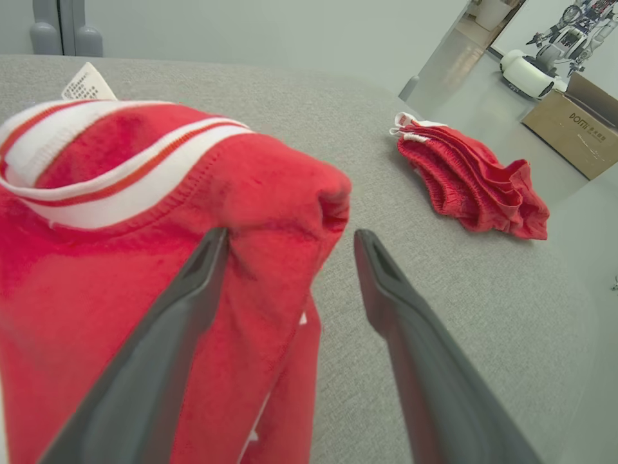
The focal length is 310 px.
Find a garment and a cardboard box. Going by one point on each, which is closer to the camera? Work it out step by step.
Garment: pixel (480, 191), depth ≈ 28.6 cm
Cardboard box: pixel (583, 123), depth ≈ 194.1 cm
Compare the depths: 28.6 < 194.1
Closer to the camera: garment
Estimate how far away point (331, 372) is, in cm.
16.9
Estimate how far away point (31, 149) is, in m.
0.11
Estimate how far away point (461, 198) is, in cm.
29.6
